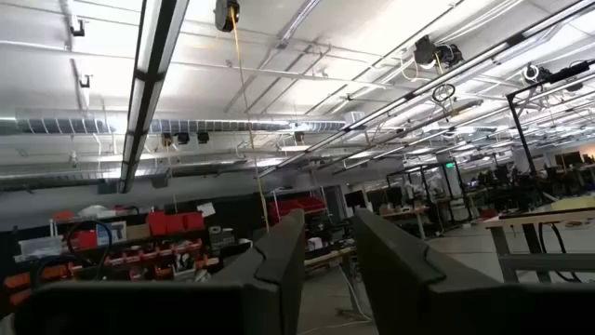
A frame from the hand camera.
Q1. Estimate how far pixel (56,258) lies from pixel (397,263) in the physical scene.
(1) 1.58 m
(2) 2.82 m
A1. 2

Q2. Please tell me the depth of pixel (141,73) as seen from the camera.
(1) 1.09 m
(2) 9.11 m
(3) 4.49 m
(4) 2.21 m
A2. 4

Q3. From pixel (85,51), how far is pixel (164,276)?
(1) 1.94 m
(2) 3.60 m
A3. 1

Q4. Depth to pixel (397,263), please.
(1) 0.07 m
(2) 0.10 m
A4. 1

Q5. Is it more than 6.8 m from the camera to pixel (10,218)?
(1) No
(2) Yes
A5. 1

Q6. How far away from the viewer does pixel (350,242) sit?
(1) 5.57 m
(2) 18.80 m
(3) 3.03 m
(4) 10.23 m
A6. 3

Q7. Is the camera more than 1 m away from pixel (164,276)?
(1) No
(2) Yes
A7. 2

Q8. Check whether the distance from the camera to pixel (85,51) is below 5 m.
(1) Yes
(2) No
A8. 1

